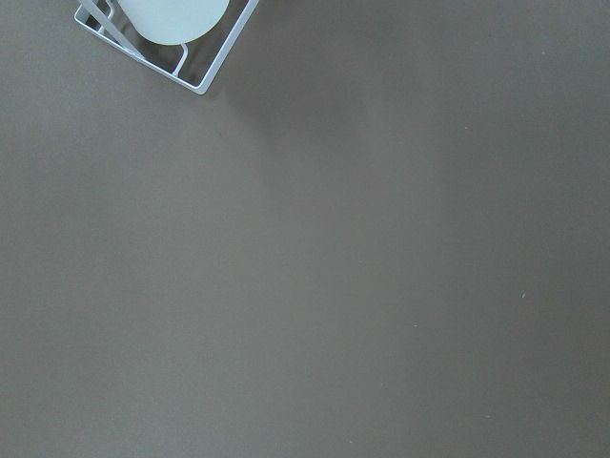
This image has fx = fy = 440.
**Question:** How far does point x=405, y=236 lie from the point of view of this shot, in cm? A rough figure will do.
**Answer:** about 37 centimetres

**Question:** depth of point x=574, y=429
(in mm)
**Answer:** about 352 millimetres

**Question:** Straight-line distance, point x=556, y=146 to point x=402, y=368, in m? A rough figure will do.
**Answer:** about 0.22 metres

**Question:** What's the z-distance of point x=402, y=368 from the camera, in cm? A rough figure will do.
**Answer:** about 36 centimetres

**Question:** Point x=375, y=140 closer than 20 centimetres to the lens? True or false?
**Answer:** false

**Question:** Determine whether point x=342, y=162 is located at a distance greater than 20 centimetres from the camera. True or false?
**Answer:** true

